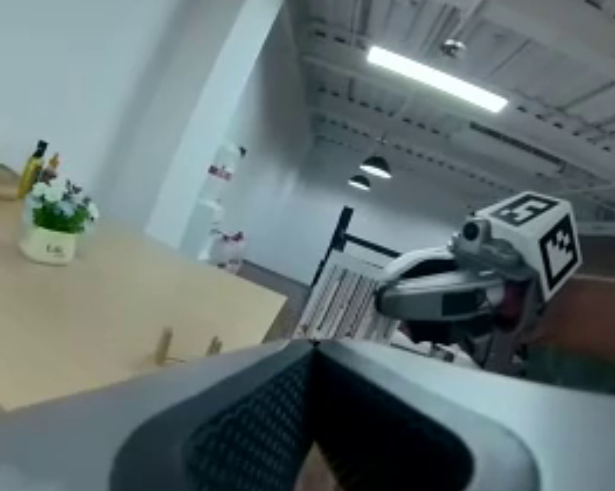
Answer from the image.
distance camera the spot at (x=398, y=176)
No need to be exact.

15 feet from the camera.

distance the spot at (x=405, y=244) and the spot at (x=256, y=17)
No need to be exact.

Roughly 12 feet.

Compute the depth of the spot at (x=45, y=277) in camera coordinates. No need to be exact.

Roughly 2 feet.

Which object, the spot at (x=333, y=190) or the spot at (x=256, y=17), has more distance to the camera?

I'd go with the spot at (x=333, y=190).

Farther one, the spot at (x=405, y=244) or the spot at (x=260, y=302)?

The spot at (x=405, y=244) is further.

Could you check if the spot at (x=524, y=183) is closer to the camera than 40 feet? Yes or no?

yes

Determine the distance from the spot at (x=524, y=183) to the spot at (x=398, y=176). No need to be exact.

My estimate is 6 feet.

